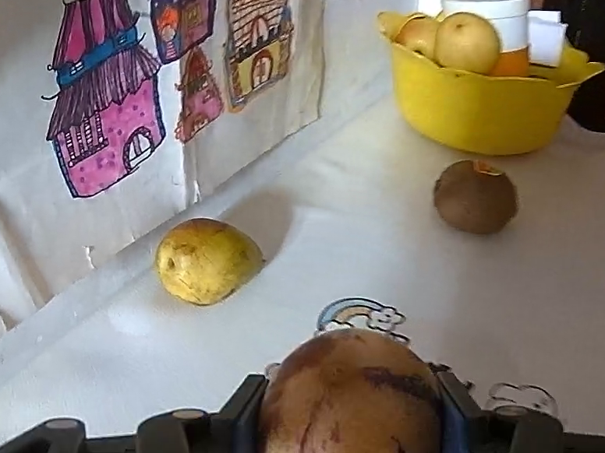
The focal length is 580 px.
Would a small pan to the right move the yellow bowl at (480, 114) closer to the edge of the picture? no
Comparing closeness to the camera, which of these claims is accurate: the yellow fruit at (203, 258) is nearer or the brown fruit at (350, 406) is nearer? the brown fruit is nearer
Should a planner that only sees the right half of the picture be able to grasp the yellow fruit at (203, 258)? no
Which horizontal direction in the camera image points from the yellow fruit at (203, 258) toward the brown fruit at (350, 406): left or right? right
